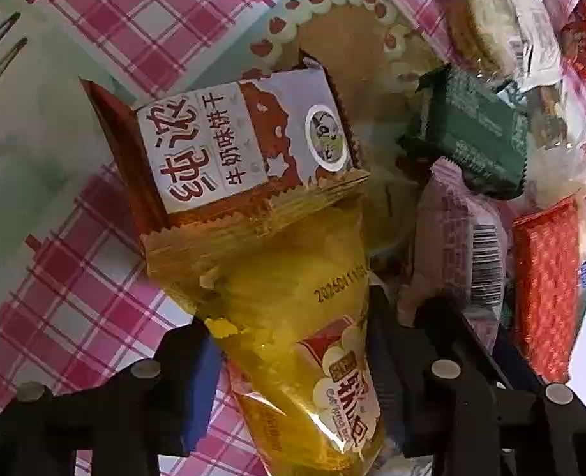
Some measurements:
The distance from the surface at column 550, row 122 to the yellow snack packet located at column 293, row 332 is 25.1 cm.
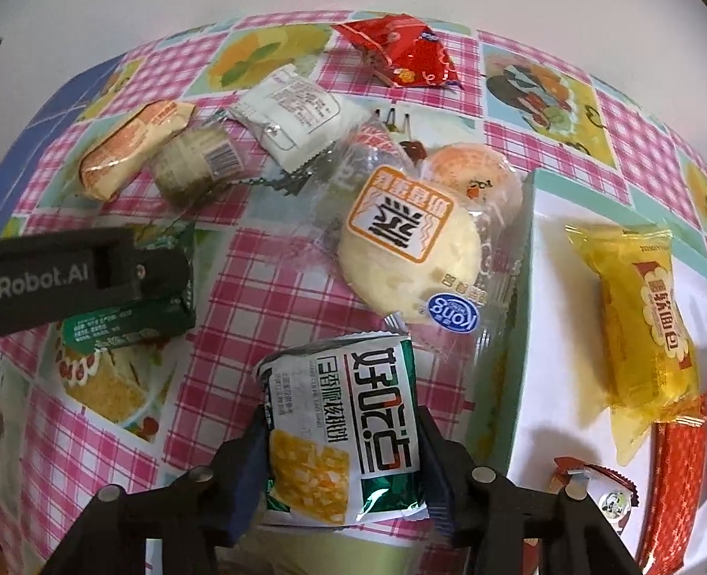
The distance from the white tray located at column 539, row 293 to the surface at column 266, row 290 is 13.0 cm.
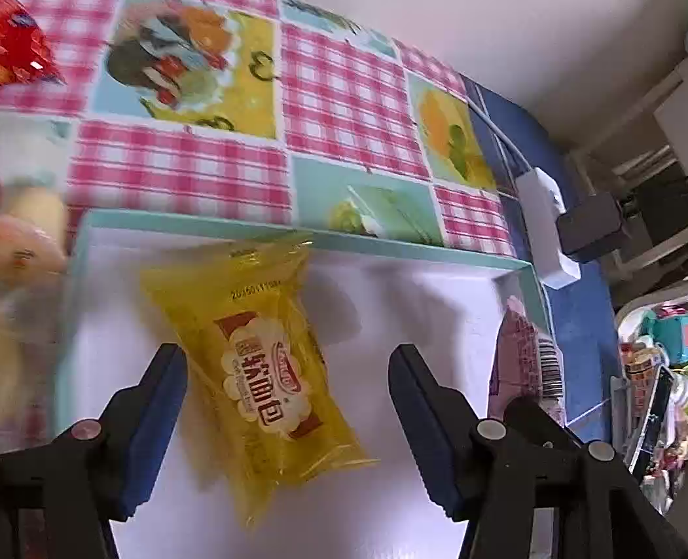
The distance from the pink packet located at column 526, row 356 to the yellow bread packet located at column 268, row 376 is 13.1 cm.
